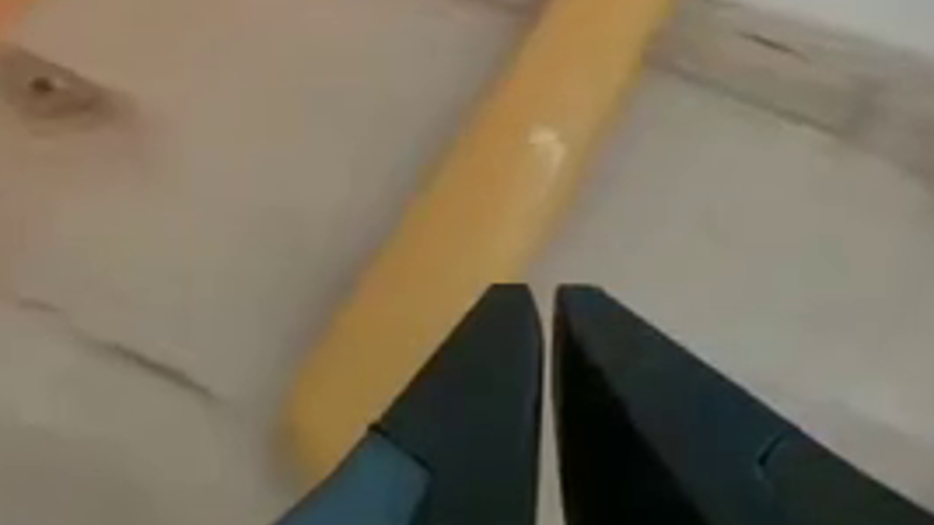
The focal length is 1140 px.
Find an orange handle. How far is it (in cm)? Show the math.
Location: (470, 239)
Endpoints: (463, 140), (564, 209)
Size in pixels = sqrt((564 - 463)**2 + (209 - 140)**2) = 122 px
Physical size ~ 1.7 cm
Depth = focal length * physical size / size in pixels = 1140 * 1.7 / 122 = 15.9 cm
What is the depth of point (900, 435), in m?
0.159
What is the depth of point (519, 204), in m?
0.152
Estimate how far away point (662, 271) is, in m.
0.162
